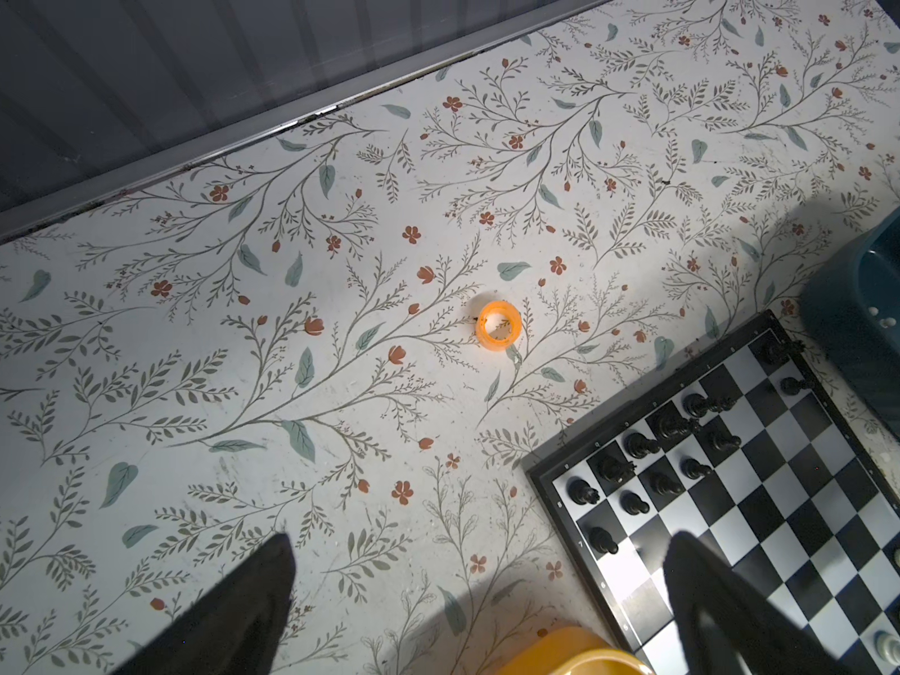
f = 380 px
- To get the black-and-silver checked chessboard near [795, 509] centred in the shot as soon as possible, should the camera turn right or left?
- right
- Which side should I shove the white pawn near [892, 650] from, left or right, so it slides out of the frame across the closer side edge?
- left
